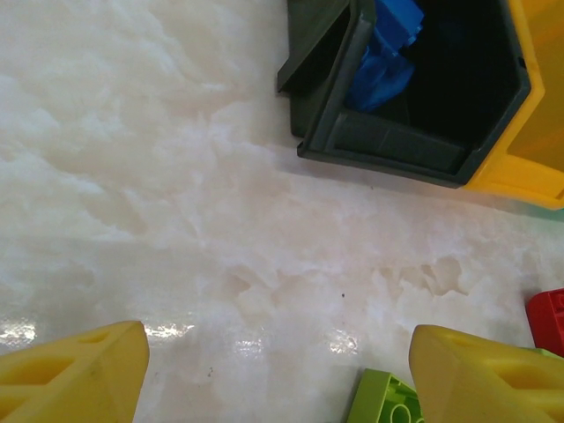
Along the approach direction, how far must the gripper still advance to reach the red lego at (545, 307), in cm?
~13.2 centimeters
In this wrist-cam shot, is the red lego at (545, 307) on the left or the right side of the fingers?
right
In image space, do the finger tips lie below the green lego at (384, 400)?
nope
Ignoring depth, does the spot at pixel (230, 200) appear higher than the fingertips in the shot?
yep
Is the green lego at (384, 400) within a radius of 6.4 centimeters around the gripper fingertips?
nope
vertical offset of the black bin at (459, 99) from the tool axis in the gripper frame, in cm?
4.2 centimeters up
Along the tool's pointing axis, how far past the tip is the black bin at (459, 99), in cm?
~16.1 centimeters
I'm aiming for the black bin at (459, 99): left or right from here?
right
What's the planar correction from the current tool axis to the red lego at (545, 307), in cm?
20.0 centimeters right, 10.4 centimeters down
